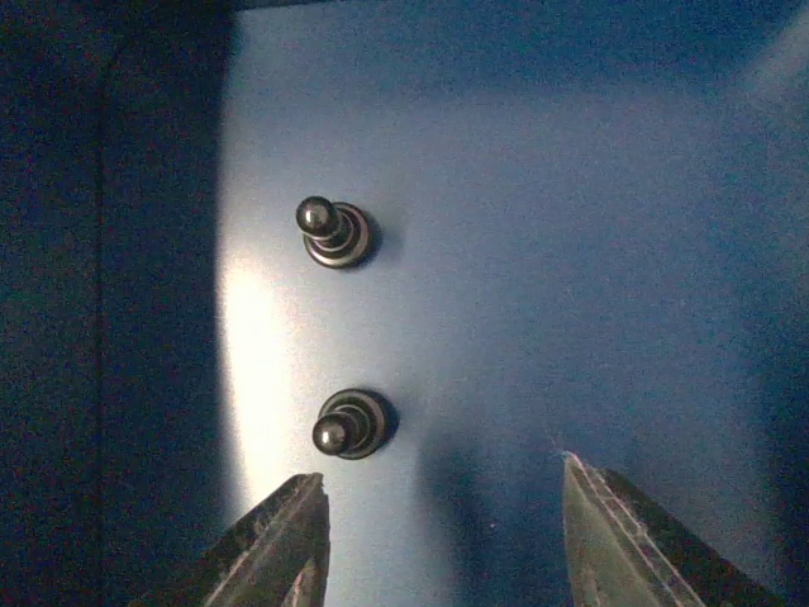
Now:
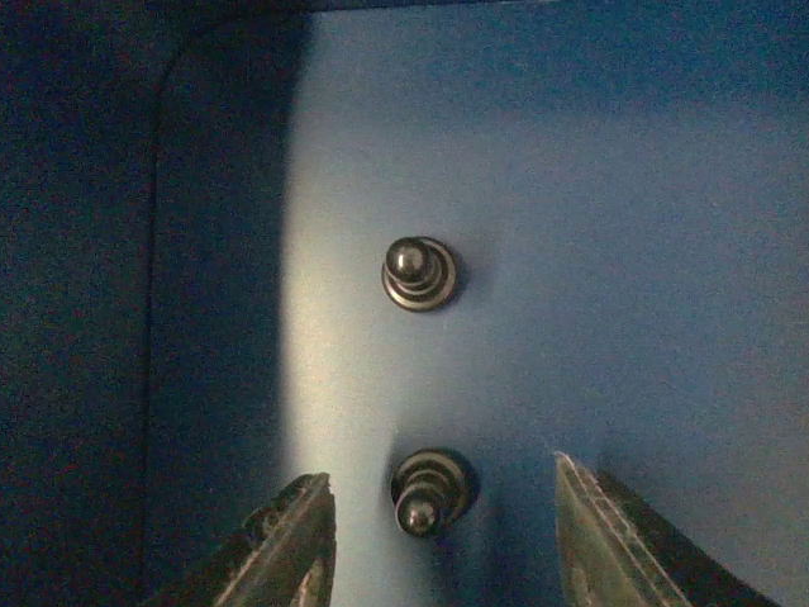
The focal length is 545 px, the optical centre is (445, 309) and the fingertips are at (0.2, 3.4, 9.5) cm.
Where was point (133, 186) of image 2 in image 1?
[81, 189]
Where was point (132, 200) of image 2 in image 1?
[81, 203]
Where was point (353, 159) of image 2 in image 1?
[277, 139]
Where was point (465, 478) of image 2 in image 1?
[383, 414]
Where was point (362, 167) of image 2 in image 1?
[285, 147]
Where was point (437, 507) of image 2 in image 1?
[348, 429]
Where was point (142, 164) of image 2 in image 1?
[87, 161]
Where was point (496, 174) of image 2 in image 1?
[404, 146]
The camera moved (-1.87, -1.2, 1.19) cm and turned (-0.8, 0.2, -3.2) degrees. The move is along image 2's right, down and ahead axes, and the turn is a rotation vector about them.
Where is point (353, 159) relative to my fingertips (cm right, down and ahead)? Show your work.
Match in image 1: (277, 139)
Lens distortion: small
Without the rotation = (277, 139) rotated by (0.8, -0.2, 3.2) degrees = (284, 121)
Parallax in x = 284 - 353 = -69 px
Pixels from centre = 284 - 445 = -161 px
Depth = (focal length × move right - pixels from centre × move ahead) / parallax = (545 × (-1.87) - (-161) × 1.19) / (-69) = (-1019.15 - (-191.59)) / (-69) = -827.56 / (-69) = 12.0 cm
Right of the camera = (x - centre x) × depth / focal length = (353 - 445) × 12.0 / 545 = -2.0 cm
Down from the camera = (y - centre y) × depth / focal length = (159 - 309) × 12.0 / 545 = -3.3 cm
From the fingertips = (right, down, depth) - fingertips = (-2.0, -3.3, 12.0) - (0.2, 3.4, 9.5) = (-2.2, -6.7, 2.5) cm
Would the fingertips close on that exact spot? no
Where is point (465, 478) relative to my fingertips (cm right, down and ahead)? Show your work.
Match in image 1: (383, 414)
Lens distortion: small
Without the rotation = (383, 414) rotated by (0.8, -0.2, 3.2) degrees = (376, 403)
Parallax in x = 376 - 465 = -89 px
Pixels from centre = 376 - 445 = -69 px
Depth = (focal length × move right - pixels from centre × move ahead) / parallax = (545 × (-1.87) - (-69) × 1.19) / (-89) = (-1019.15 - (-82.11)) / (-89) = -937.04 / (-89) = 10.5 cm
Right of the camera = (x - centre x) × depth / focal length = (465 - 445) × 10.5 / 545 = 0.4 cm
Down from the camera = (y - centre y) × depth / focal length = (478 - 309) × 10.5 / 545 = 3.3 cm
From the fingertips = (right, down, depth) - fingertips = (0.4, 3.3, 10.5) - (0.2, 3.4, 9.5) = (0.2, -0.1, 1.0) cm
Would the fingertips close on that exact spot? maybe
